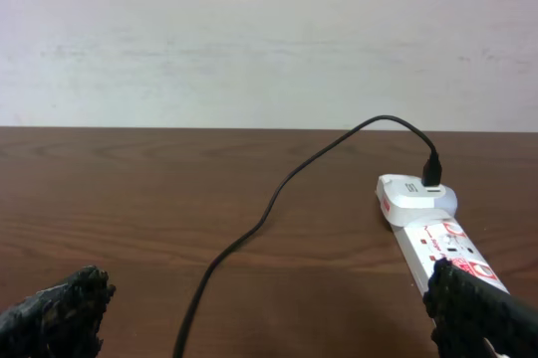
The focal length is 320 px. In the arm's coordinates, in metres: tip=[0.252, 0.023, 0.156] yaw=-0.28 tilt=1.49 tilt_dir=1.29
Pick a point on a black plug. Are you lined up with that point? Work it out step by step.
Black plug: pixel (432, 172)
Going straight down, the gripper lands: below the image
Error right in the image ≈ 0.173 m
Error up in the image ≈ 0.227 m
Image right, in the arm's axes = (cos(yaw), sin(yaw)) = (cos(-0.28), sin(-0.28)) = (0.961, -0.276)
Image up, in the arm's axes = (-sin(yaw), cos(yaw)) = (0.276, 0.961)
Move = error right × image right + error up × image up = 0.173 × (0.961, -0.276) + 0.227 × (0.276, 0.961) = (0.229, 0.170) m
Target = tip + move = (0.252, 0.023) + (0.229, 0.170) = (0.481, 0.193) m
Distance to move = √(0.229² + 0.170²) = 0.285 m
Lined up (within 0.02 m)? 0.285 ≥ 0.02, so no
